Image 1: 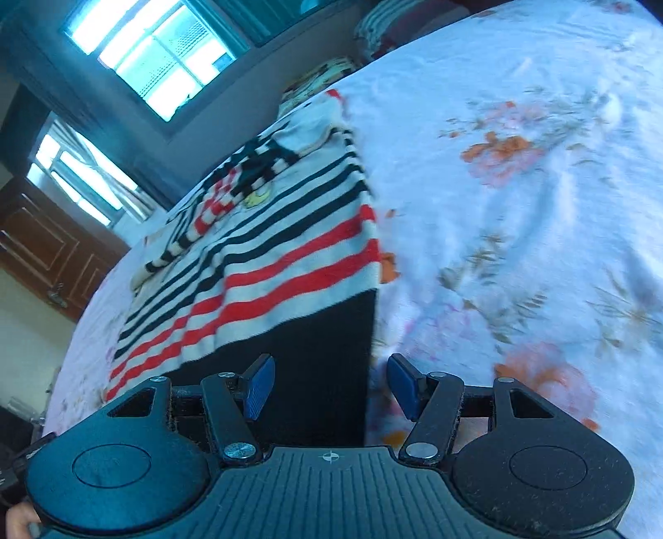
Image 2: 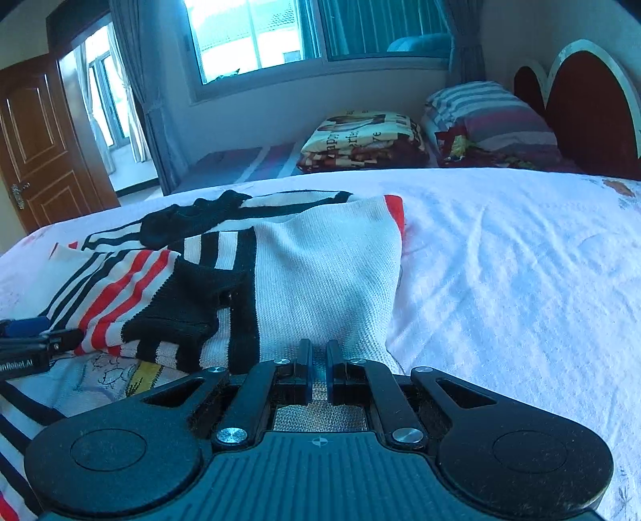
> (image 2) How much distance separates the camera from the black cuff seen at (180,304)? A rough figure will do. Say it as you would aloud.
two hundred five millimetres
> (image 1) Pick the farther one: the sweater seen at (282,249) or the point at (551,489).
the sweater seen at (282,249)
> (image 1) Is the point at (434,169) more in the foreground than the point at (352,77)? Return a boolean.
true
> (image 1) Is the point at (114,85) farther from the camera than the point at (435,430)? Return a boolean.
true
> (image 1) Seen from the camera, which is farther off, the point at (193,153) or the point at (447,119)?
the point at (193,153)
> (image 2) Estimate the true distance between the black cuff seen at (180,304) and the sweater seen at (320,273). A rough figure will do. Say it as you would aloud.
one hundred eight millimetres
